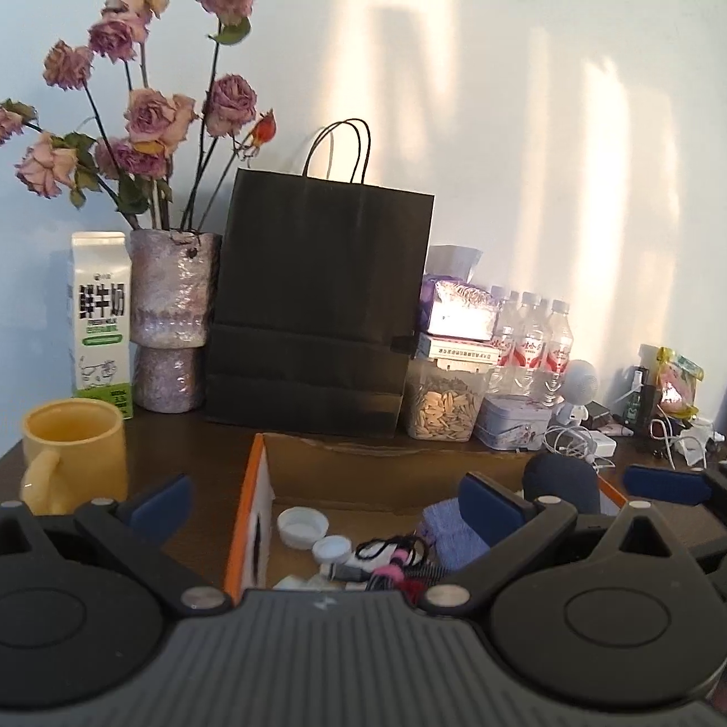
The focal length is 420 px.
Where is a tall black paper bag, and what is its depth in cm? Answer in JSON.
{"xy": [321, 263], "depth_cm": 50.4}
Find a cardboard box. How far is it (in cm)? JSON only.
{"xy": [371, 490], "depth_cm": 37.8}
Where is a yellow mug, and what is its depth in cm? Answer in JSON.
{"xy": [88, 458], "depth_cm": 28.4}
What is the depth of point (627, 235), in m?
0.64
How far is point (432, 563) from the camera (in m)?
0.26
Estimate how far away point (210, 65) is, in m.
0.50
